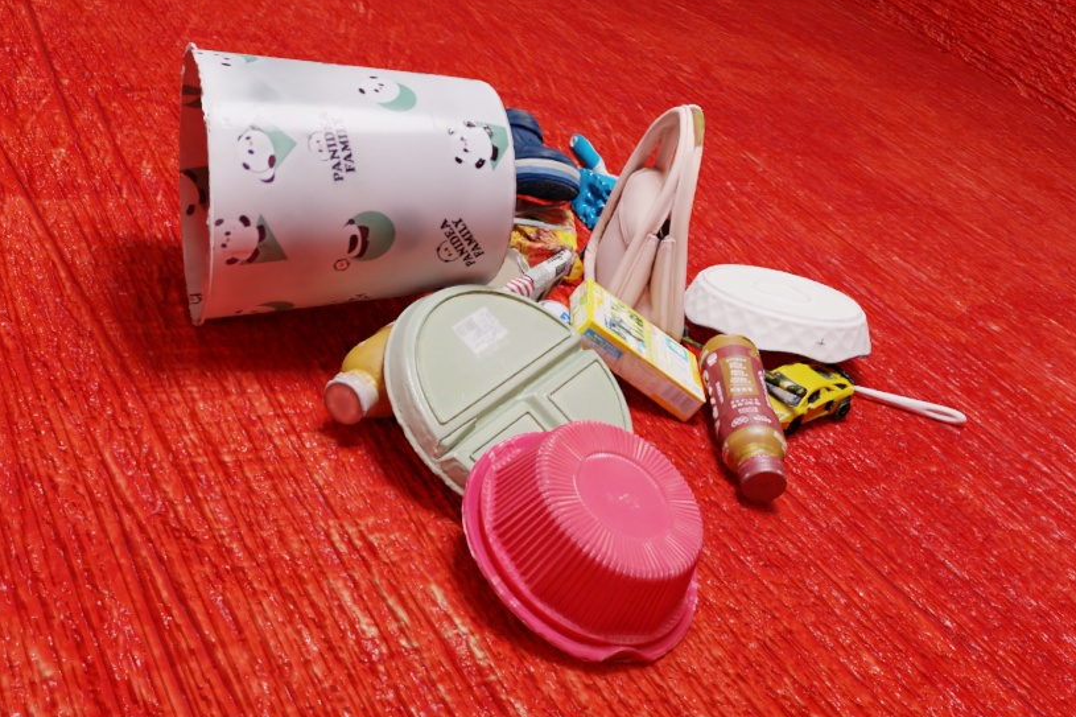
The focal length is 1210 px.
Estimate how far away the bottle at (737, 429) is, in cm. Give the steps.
Edge pixels: (718, 334), (769, 502)
Physical size across the line of sight ≈ 15.8 cm
Size in the image = √((769 - 718)² + (502 - 334)²) = 176 px
Depth = focal length × physical size / size in the image = 1210 × 15.8 / 176 = 108.6 cm
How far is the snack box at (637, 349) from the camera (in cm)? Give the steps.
Edge pixels: (568, 302), (705, 400)
Physical size across the line of sight ≈ 15.7 cm
Size in the image = √((705 - 568)² + (400 - 302)²) = 168 px
Depth = focal length × physical size / size in the image = 1210 × 15.7 / 168 = 113.1 cm
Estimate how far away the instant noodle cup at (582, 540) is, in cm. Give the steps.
Edge pixels: (466, 540), (703, 540)
Physical size across the line of sight ≈ 16.7 cm
Size in the image = 703 - 466 = 237 px
Depth = focal length × physical size / size in the image = 1210 × 16.7 / 237 = 85.3 cm
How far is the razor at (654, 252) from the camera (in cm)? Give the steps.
Edge pixels: (582, 262), (687, 245)
Physical size across the line of sight ≈ 12.2 cm
Size in the image = √((687 - 582)² + (262 - 245)²) = 106 px
Depth = focal length × physical size / size in the image = 1210 × 12.2 / 106 = 139.3 cm
